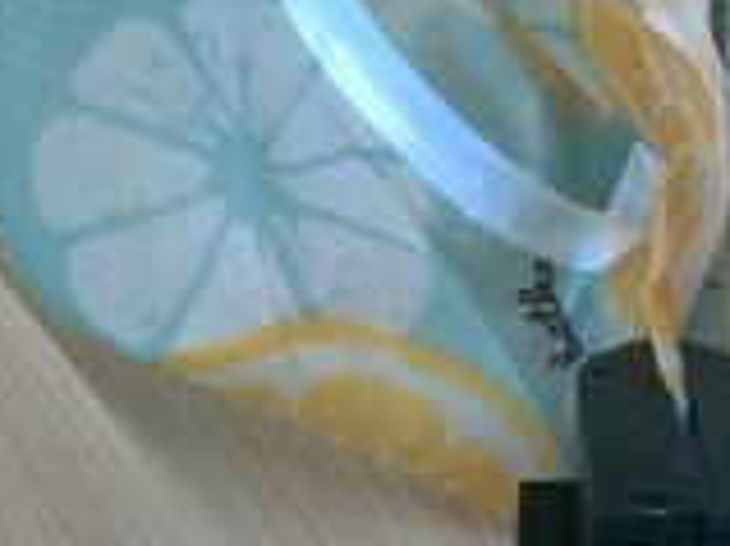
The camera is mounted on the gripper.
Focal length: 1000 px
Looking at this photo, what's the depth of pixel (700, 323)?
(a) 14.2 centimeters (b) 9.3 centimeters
(b)
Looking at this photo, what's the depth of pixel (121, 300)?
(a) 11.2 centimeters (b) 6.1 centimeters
(a)
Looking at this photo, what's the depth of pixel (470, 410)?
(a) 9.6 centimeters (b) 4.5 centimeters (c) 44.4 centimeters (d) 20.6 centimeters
(a)
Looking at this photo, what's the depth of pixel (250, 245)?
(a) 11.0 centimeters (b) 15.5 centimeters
(a)
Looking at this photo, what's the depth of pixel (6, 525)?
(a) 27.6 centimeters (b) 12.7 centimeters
(b)
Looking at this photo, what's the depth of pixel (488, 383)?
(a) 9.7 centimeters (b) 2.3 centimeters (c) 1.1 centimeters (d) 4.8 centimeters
(a)
